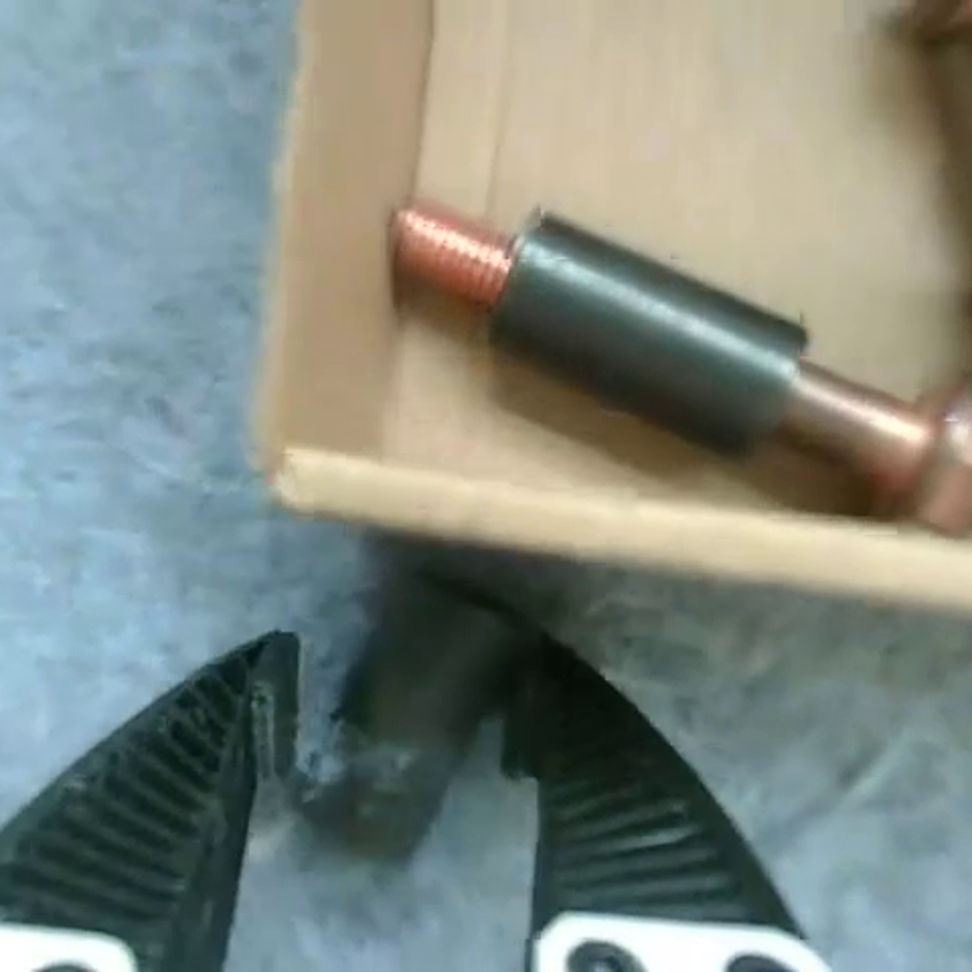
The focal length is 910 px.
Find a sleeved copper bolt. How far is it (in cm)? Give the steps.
Position in the image: (924, 456)
Edges: (668, 424), (719, 293)
Size in pixels = √((719 - 668)² + (424 - 293)²) = 141 px
Physical size ≈ 1.6 cm
Distance = focal length × physical size / size in pixels = 910 × 1.6 / 141 = 10.3 cm
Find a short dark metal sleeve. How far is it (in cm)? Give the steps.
Position in the image: (677, 353)
Edges: (509, 278), (785, 401)
Size in pixels = √((785 - 509)² + (401 - 278)²) = 302 px
Physical size ≈ 3.4 cm
Distance = focal length × physical size / size in pixels = 910 × 3.4 / 302 = 10.2 cm
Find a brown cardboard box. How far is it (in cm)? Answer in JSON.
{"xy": [754, 142], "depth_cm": 11.6}
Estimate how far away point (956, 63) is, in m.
0.112
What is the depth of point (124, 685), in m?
0.130
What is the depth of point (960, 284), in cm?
11.1
